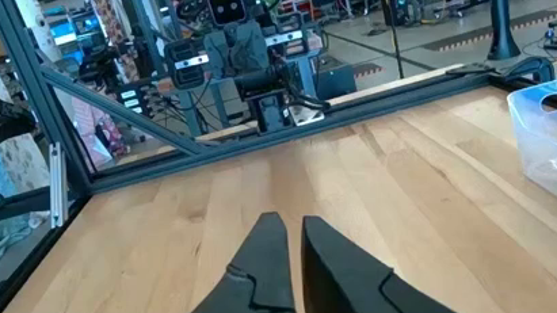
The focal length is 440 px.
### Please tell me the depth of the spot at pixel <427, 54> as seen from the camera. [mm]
3914 millimeters

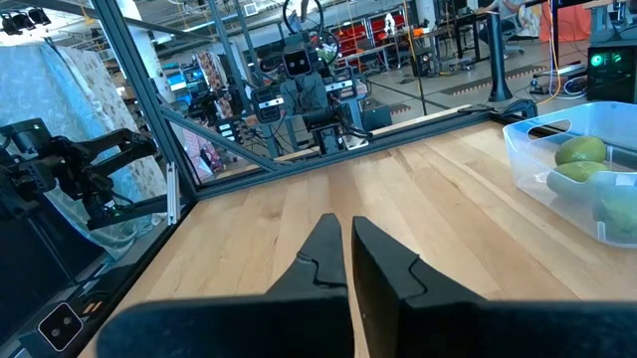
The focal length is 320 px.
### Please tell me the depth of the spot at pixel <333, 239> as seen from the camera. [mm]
85 millimeters

